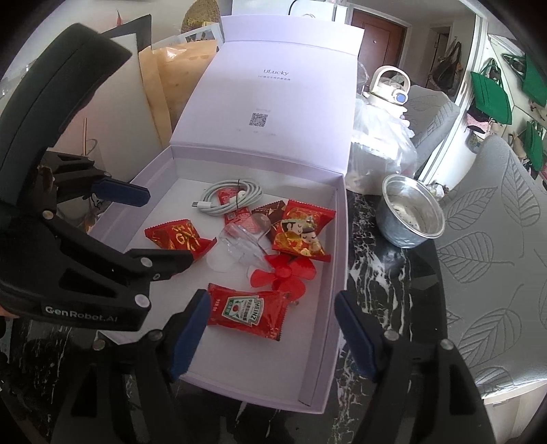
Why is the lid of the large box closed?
The lid of the large box is not closed; it is standing open.
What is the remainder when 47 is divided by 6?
The remainder when 47 is divided by 6 is 5.
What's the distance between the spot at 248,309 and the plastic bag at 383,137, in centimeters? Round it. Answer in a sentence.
In the real scene, the spot at 248,309 and the plastic bag at 383,137 are separated by 25 cm, point to point.
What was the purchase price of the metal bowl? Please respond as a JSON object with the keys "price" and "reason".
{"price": null, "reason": "The purchase price cannot be determined from the photo."}
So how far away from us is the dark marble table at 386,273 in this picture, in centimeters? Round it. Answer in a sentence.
The dark marble table at 386,273 sits 22 cm from the camera.
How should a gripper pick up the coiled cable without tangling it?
It should grasp all the loops of the coil together and lift them slowly so that they remain bundled.
